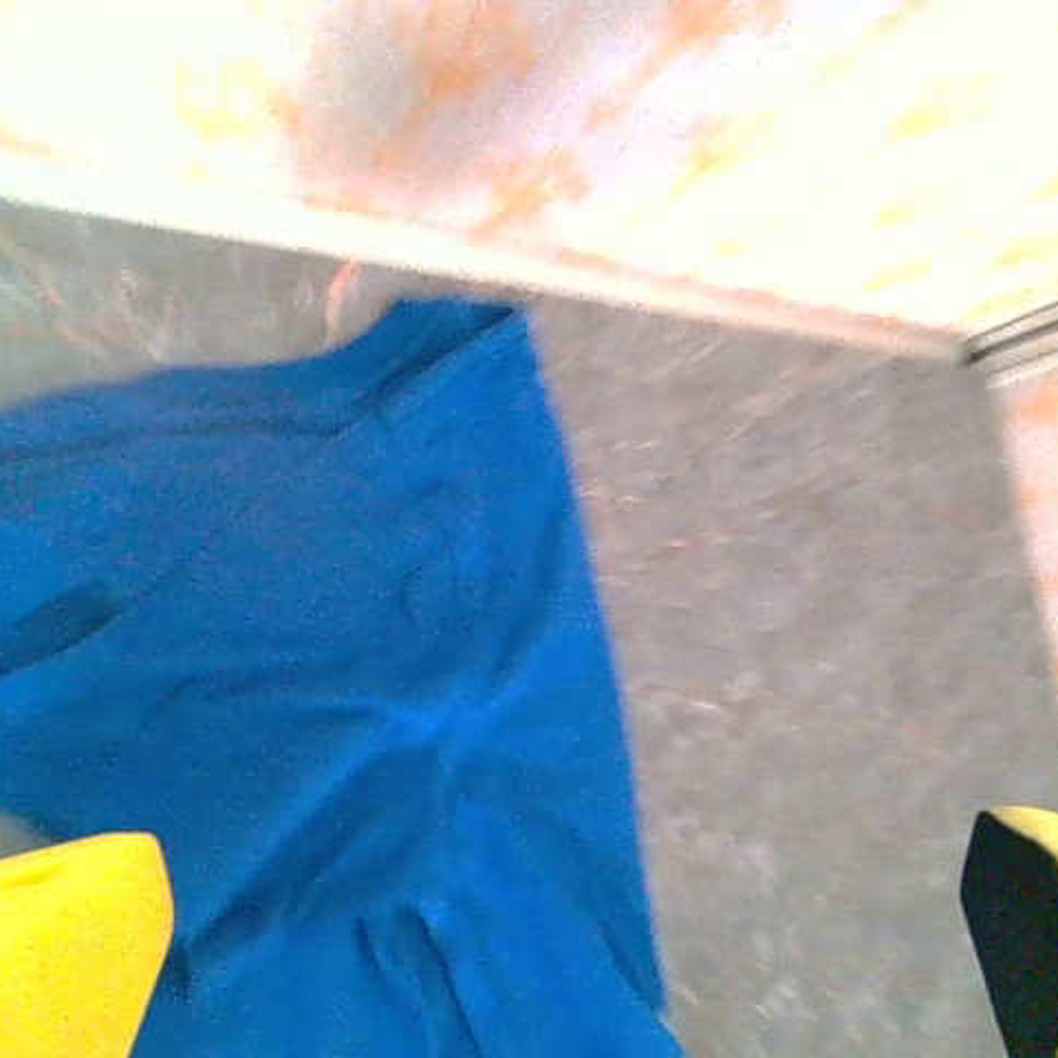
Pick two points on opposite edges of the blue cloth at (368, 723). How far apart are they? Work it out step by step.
True size ~ 23.4 cm
Edge pixels: (23, 815), (609, 659)
Size in the image = sqrt((609 - 23)**2 + (815 - 659)**2) = 606 px
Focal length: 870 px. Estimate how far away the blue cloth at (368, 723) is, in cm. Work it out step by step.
Distance = focal length * true size / size in the image = 870 * 23.4 / 606 = 33.6 cm
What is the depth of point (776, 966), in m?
0.445
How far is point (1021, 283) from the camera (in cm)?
62.1
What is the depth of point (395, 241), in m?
0.398
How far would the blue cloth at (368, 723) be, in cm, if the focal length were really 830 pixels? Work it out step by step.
Distance = focal length * true size / size in the image = 830 * 23.4 / 606 = 32.0 cm
